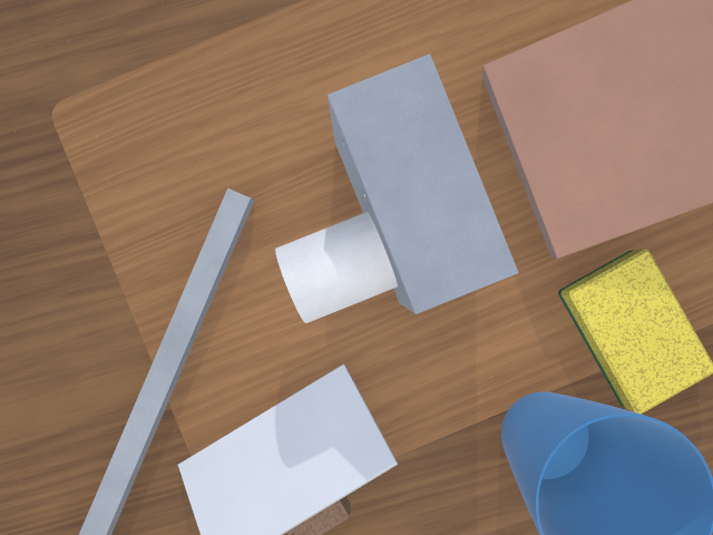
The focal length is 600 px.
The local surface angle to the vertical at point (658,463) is 6 degrees.
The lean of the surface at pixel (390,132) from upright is 90 degrees.
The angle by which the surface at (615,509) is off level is 83 degrees.
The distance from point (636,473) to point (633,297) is 11.3 cm.
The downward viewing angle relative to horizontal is 89 degrees.
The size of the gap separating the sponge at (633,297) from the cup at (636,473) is 2.5 cm.
